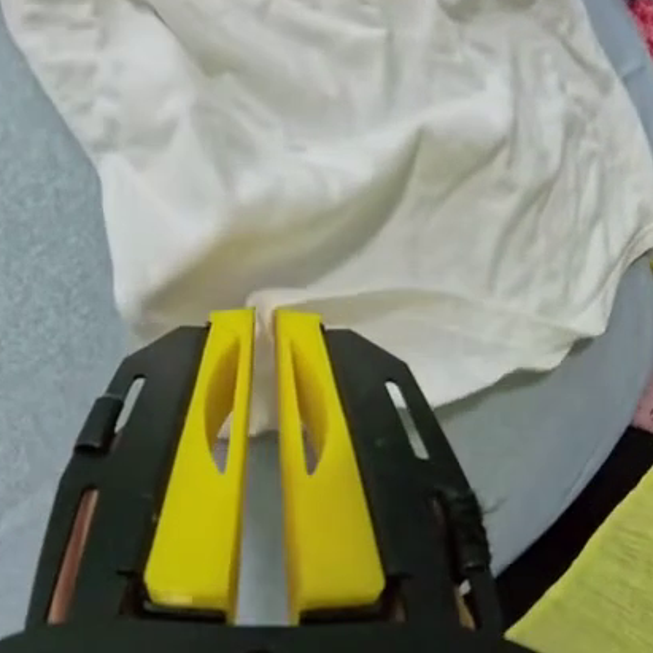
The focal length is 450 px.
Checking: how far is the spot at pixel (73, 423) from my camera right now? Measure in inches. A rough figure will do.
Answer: 8
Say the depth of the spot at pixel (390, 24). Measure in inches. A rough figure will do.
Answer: 11
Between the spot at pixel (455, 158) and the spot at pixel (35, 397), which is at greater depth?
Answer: spot at pixel (455, 158)
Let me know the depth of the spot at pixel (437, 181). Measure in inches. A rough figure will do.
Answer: 11
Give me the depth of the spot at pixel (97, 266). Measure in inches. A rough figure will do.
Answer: 8
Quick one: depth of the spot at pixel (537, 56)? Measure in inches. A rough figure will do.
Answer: 14
